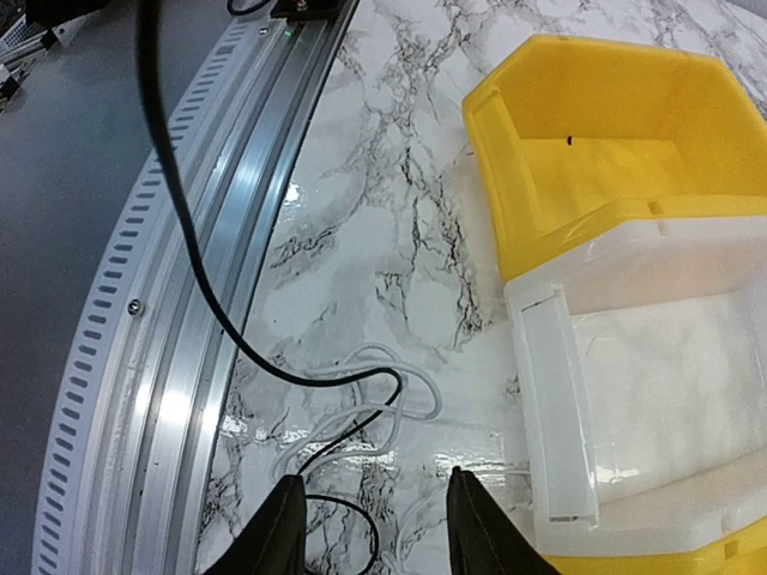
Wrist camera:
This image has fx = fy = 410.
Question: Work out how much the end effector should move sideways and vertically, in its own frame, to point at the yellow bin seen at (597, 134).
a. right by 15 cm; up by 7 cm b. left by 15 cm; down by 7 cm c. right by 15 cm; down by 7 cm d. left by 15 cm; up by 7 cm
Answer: a. right by 15 cm; up by 7 cm

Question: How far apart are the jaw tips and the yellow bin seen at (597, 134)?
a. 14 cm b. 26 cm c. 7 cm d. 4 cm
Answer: b. 26 cm

